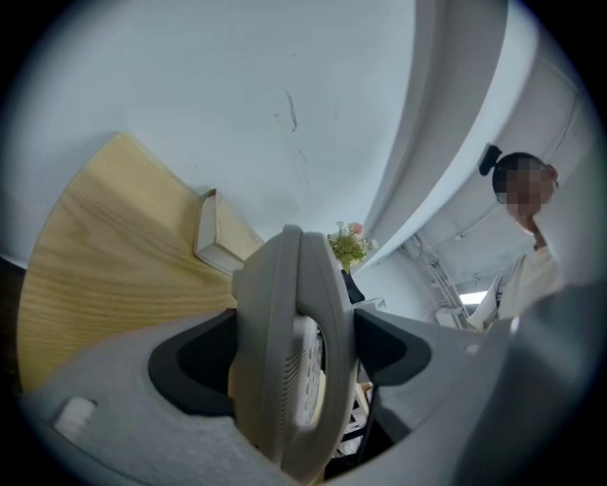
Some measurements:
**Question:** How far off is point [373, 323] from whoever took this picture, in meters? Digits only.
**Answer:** 0.060

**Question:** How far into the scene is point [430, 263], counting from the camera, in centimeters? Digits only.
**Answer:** 247.5

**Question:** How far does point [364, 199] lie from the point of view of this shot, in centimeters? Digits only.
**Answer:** 63.8

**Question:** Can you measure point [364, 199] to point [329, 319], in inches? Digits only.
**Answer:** 26.8

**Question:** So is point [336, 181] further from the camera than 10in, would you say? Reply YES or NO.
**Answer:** YES

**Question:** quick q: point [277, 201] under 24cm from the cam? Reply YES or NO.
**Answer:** NO

